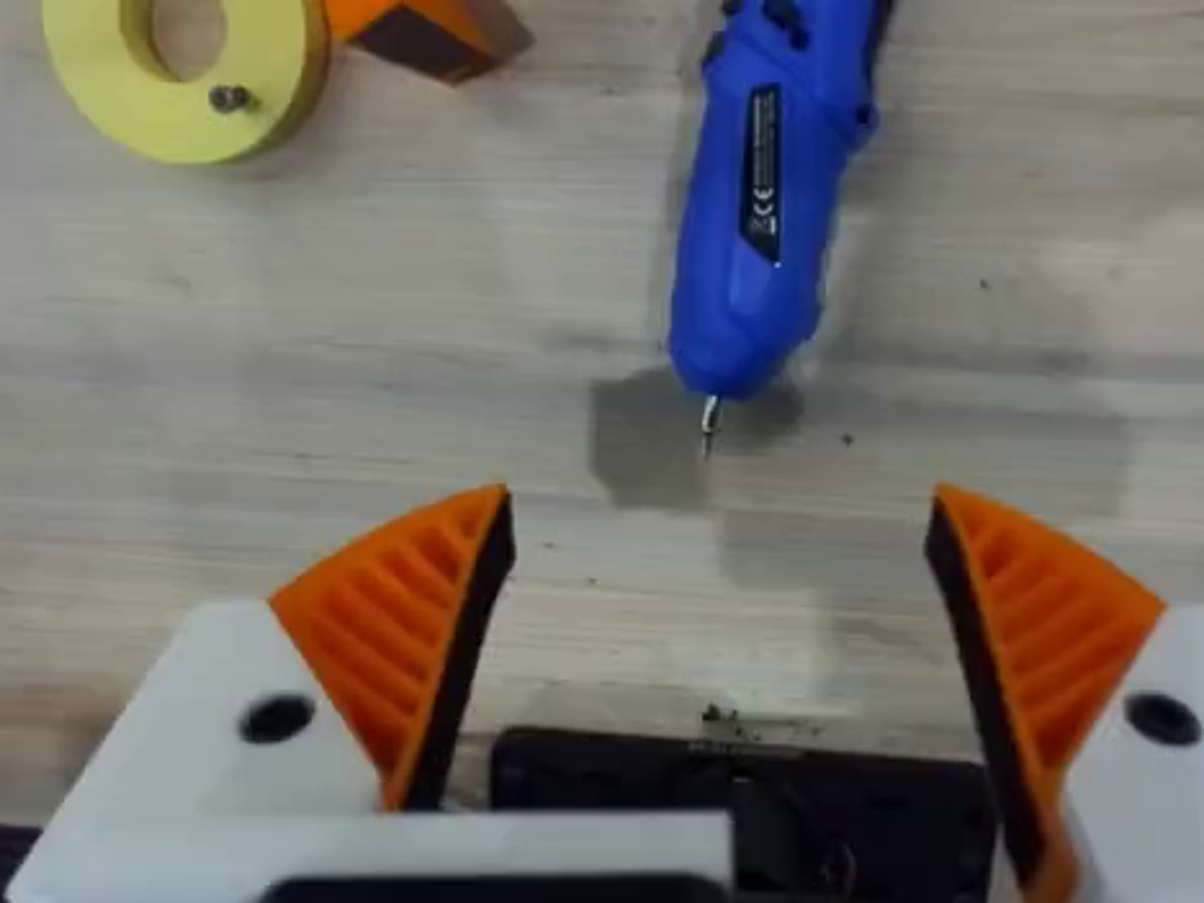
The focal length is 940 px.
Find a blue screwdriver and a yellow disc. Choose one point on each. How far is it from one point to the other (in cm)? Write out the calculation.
Blue screwdriver: pixel (788, 129), depth: about 28.0 cm
Yellow disc: pixel (147, 106), depth: about 31.5 cm
Offset across the image: about 21.2 cm
Depth offset = 31.5 - 28.0 = 3.5 cm
Straight-line distance = sqrt(offset across the image^2 + depth offset^2) = sqrt(21.2^2 + 3.5^2) = 21.5 cm
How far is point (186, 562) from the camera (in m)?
0.378
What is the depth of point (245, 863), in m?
0.097
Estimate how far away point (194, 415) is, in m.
0.360
